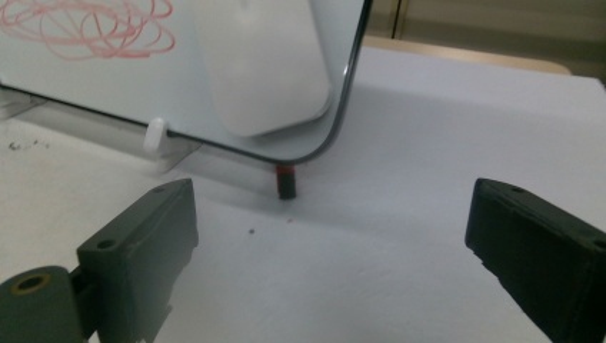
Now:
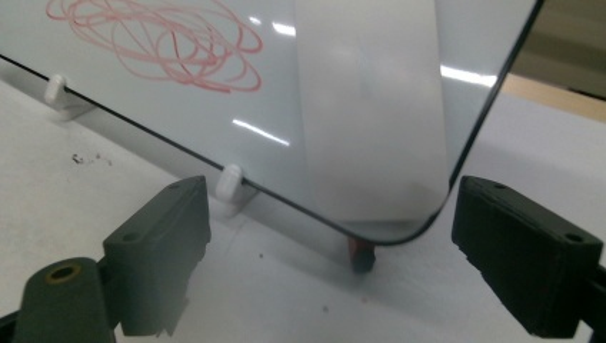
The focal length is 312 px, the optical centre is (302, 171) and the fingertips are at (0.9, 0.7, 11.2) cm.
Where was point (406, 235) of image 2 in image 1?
[316, 147]
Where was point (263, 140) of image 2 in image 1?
[182, 92]
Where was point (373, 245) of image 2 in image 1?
[293, 171]
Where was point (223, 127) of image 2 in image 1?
[147, 89]
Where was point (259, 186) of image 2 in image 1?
[184, 135]
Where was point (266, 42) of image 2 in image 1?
[175, 5]
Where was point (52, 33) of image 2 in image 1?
out of view
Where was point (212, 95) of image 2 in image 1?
[134, 62]
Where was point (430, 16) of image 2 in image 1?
out of view
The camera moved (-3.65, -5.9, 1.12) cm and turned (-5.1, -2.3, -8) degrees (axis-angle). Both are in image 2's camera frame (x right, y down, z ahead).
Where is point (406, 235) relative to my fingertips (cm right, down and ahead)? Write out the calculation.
In image 1: (316, 147)
Lens distortion: small
With the camera's turn undone = (316, 147) rotated by (5.1, 2.3, 8) degrees = (334, 122)
Parallax in y = 122 - 235 = -113 px
Pixels from centre = 122 - 171 = -49 px
Depth = (focal length * move down - pixels from centre * move ahead) / parallax = (312 * (-5.9) - (-49) * 1.12) / (-113) = (-1840.8 - (-54.88)) / (-113) = -1785.92 / (-113) = 15.8 cm
Right of the camera = (x - centre x) * depth / focal length = (406 - 302) * 15.8 / 312 = 5.3 cm
Down from the camera = (y - centre y) * depth / focal length = (235 - 171) * 15.8 / 312 = 3.2 cm
From the fingertips = (right, down, depth) - fingertips = (5.3, 3.2, 15.8) - (0.9, 0.7, 11.2) = (4.4, 2.5, 4.6) cm
Between the fingers? no
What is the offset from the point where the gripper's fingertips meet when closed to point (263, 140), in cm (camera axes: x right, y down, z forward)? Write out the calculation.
In image 1: (182, 92)
Lens distortion: small
With the camera's turn undone = (182, 92) rotated by (5.1, 2.3, 8) degrees = (207, 48)
Parallax in y = 48 - 140 = -92 px
Pixels from centre = 48 - 171 = -123 px
Depth = (focal length * move down - pixels from centre * move ahead) / parallax = (312 * (-5.9) - (-123) * 1.12) / (-92) = (-1840.8 - (-137.76)) / (-92) = -1703.04 / (-92) = 18.5 cm
Right of the camera = (x - centre x) * depth / focal length = (263 - 302) * 18.5 / 312 = -2.3 cm
Down from the camera = (y - centre y) * depth / focal length = (140 - 171) * 18.5 / 312 = -1.8 cm
From the fingertips = (right, down, depth) - fingertips = (-2.3, -1.8, 18.5) - (0.9, 0.7, 11.2) = (-3.2, -2.5, 7.3) cm
Between the fingers? no
